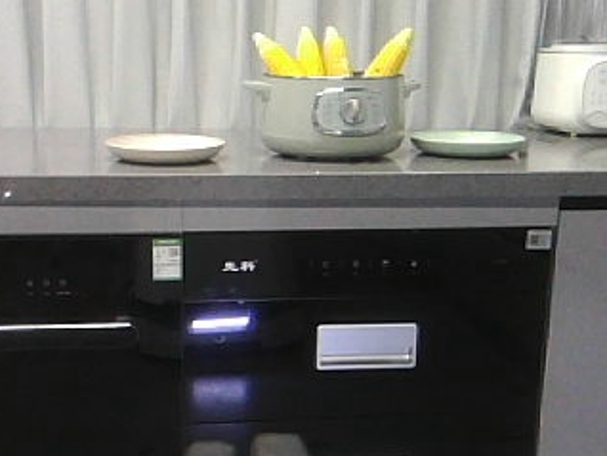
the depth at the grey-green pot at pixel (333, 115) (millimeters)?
Around 1486 mm.

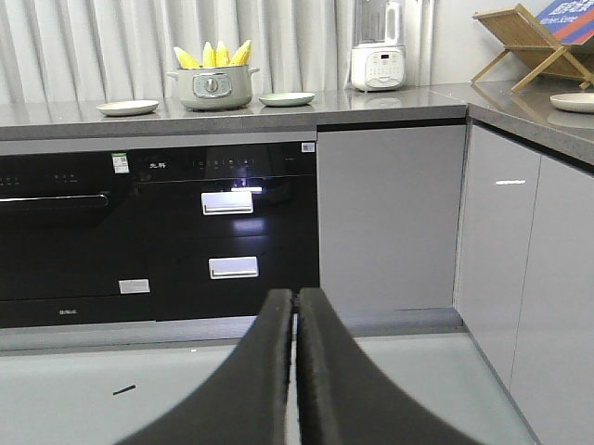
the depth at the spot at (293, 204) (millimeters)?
Around 1505 mm.

